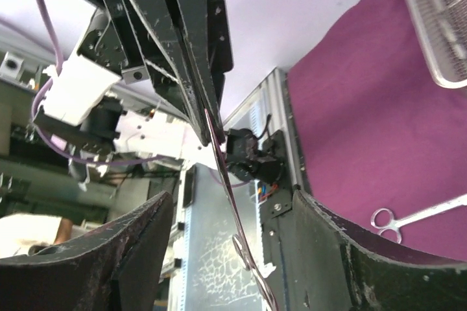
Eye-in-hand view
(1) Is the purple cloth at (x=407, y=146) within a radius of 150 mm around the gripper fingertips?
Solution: No.
